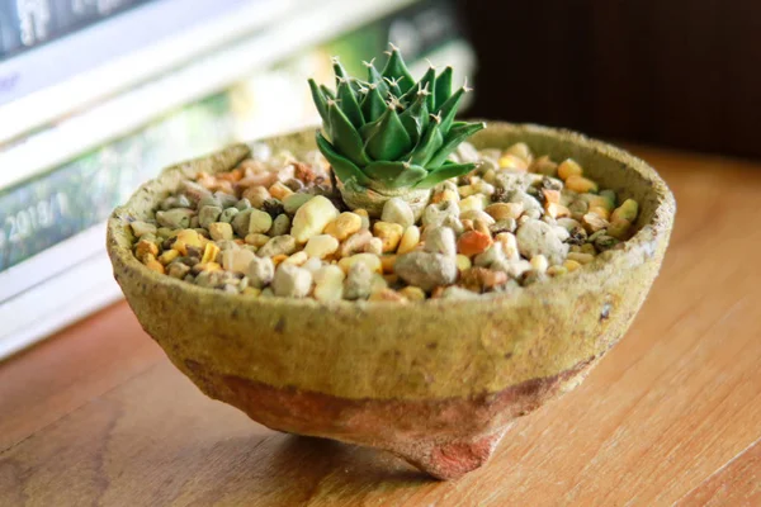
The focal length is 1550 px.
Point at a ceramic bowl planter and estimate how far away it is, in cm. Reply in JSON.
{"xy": [405, 347], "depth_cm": 29.5}
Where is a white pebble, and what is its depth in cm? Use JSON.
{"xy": [312, 218], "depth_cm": 33.1}
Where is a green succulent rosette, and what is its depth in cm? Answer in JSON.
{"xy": [392, 127], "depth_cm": 32.0}
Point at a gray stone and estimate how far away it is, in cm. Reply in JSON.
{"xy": [426, 269], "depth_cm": 31.1}
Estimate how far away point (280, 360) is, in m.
0.301
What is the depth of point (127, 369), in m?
0.402
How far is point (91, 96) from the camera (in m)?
0.428
